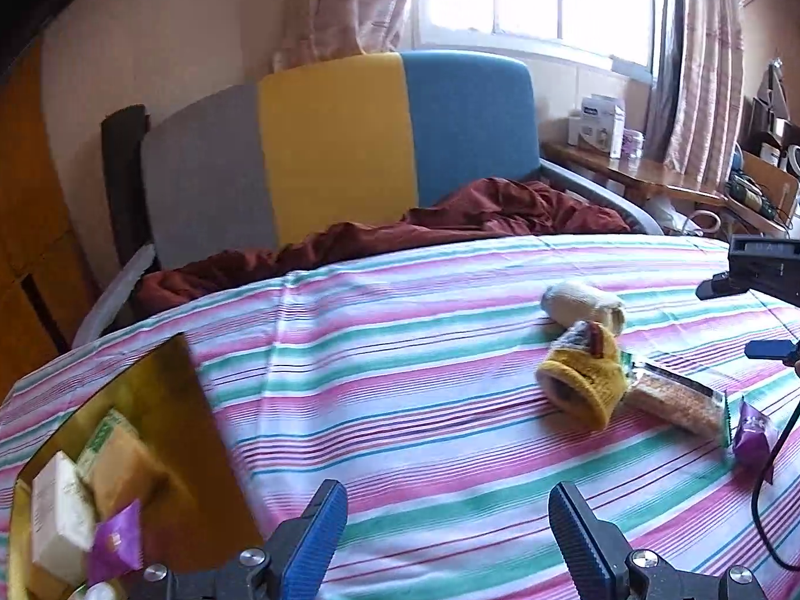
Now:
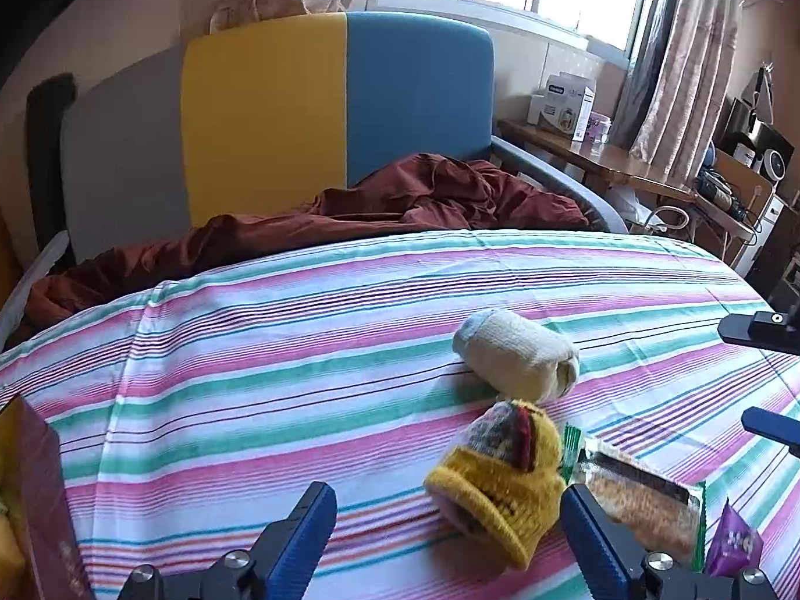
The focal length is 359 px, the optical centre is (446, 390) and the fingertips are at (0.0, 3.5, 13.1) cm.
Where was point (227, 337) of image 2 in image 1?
[370, 303]
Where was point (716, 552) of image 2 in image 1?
[739, 430]
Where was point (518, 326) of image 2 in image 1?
[583, 288]
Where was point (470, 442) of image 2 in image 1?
[562, 344]
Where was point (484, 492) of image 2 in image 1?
[574, 369]
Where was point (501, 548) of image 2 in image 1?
[589, 409]
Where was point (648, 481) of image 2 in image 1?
[681, 381]
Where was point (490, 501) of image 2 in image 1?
[579, 374]
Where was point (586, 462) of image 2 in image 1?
[636, 368]
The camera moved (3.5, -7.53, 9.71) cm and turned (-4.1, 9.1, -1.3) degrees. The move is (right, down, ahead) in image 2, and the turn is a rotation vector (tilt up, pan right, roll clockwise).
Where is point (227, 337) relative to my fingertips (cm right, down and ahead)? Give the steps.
Match in image 1: (370, 303)
Lens distortion: too large to triangulate
Depth: about 23.3 cm
Right of the camera: about -16.6 cm
Down from the camera: about -4.0 cm
From the fingertips = (right, down, depth) - fingertips = (-16.6, -4.0, 23.3) - (0.0, 3.5, 13.1) = (-16.6, -7.5, 10.2) cm
Between the fingers? no
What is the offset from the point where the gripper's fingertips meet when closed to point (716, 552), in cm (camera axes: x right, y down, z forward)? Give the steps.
Match in image 1: (739, 430)
Lens distortion: too large to triangulate
Depth: about 15.0 cm
Right of the camera: about 16.0 cm
Down from the camera: about 9.6 cm
From the fingertips = (right, down, depth) - fingertips = (16.0, 9.6, 15.0) - (0.0, 3.5, 13.1) = (16.0, 6.1, 1.9) cm
Between the fingers? no
